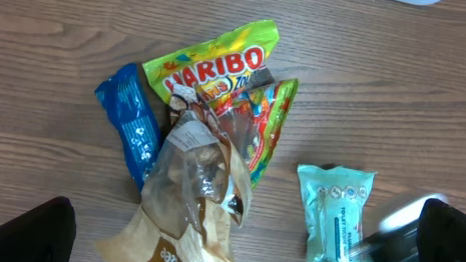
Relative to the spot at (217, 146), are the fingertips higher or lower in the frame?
lower
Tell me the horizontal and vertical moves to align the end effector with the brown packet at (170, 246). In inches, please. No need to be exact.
left by 2 inches and down by 6 inches
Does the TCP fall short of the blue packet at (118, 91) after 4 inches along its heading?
yes
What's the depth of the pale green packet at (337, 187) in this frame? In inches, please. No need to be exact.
14 inches
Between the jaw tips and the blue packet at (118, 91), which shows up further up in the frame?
the blue packet at (118, 91)
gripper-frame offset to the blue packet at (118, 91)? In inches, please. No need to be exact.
left by 5 inches, down by 2 inches and forward by 8 inches
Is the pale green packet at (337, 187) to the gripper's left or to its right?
right
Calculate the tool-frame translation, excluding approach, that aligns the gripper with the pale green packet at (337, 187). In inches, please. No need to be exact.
right by 4 inches and down by 7 inches
